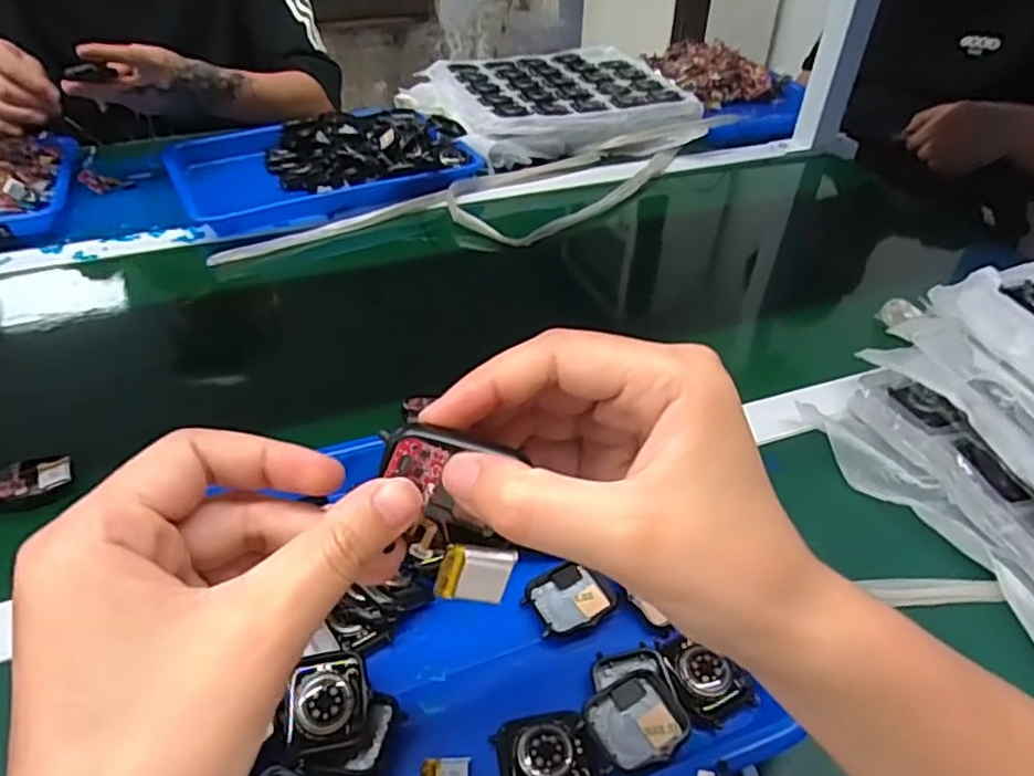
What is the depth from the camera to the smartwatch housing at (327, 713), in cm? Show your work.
Edges: (344, 651), (344, 762)
Actual size across the view ≈ 4.9 cm
Size in the image = 762 − 651 = 111 px
Focal length ≈ 680 px
Depth = focal length × actual size / size in the image = 680 × 4.9 / 111 = 30.0 cm
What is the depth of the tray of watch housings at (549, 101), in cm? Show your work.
Edges: (402, 107), (675, 84)
Actual size across the view ≈ 36.7 cm
Size in the image = √((675 − 402)² + (107 − 84)²) = 274 px
Depth = focal length × actual size / size in the image = 680 × 36.7 / 274 = 91.1 cm
